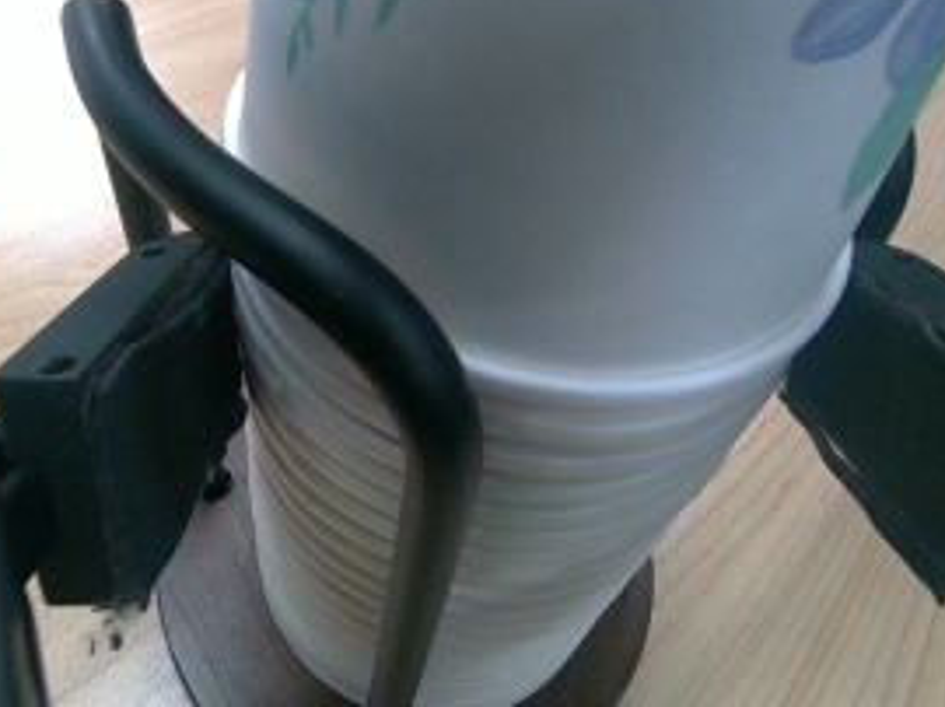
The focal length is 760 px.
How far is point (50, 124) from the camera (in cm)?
26.0
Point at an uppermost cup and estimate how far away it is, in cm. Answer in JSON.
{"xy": [596, 64], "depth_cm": 4.6}
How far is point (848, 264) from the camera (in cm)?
8.0
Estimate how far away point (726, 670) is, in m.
0.164
